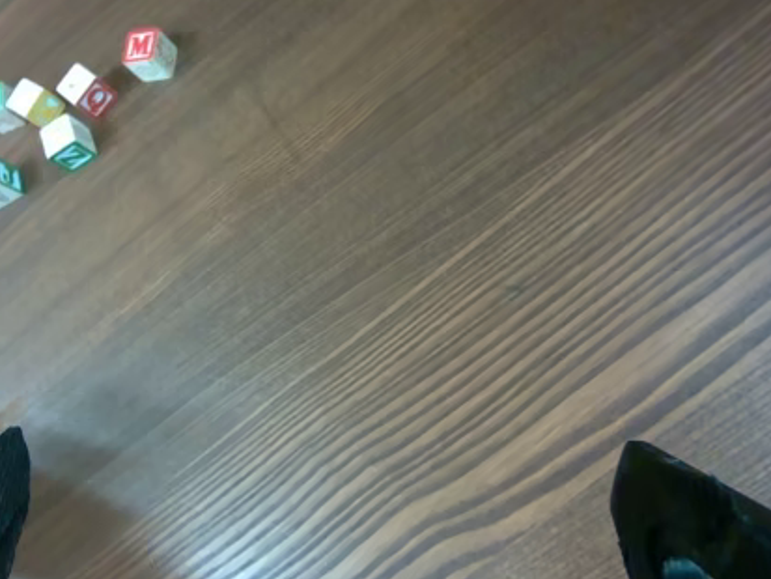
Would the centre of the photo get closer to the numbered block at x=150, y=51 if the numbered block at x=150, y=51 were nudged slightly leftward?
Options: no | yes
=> no
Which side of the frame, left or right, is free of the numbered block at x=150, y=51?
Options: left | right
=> right
